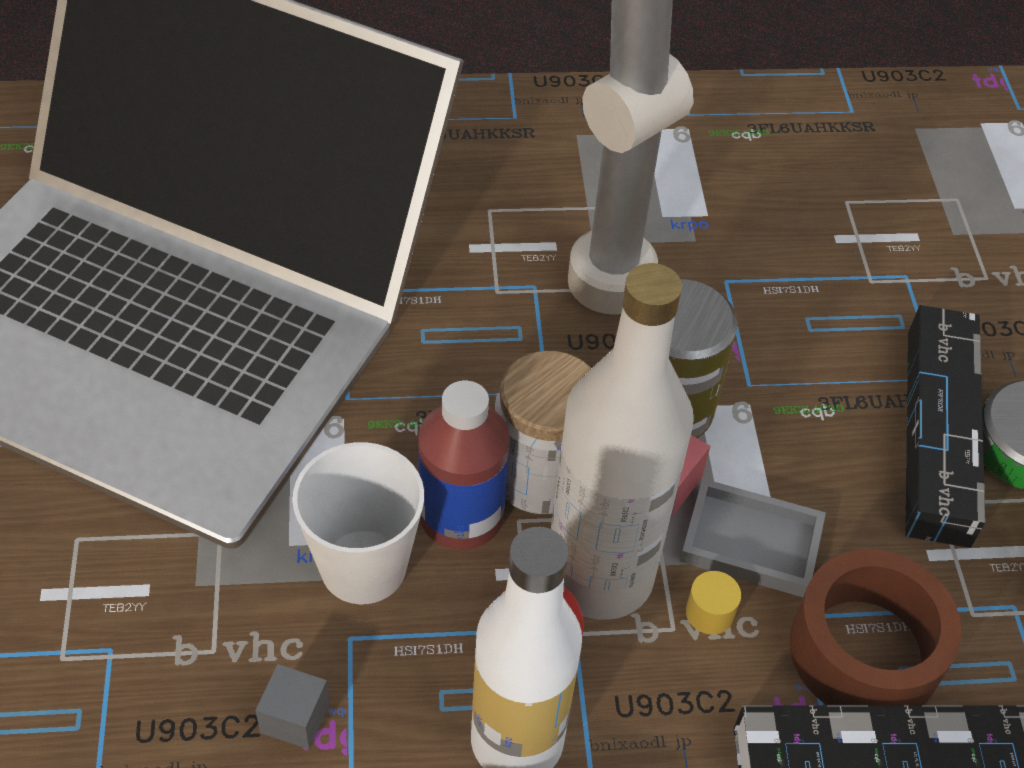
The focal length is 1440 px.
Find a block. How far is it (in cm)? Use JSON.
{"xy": [293, 706], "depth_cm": 89.4}
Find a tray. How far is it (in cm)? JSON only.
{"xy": [753, 537], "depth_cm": 102.2}
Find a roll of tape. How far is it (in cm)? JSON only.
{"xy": [892, 594], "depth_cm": 97.9}
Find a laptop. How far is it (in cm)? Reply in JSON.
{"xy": [209, 244], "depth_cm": 115.3}
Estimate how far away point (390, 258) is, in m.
1.102
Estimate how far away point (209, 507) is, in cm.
100.6
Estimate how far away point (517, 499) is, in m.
1.016
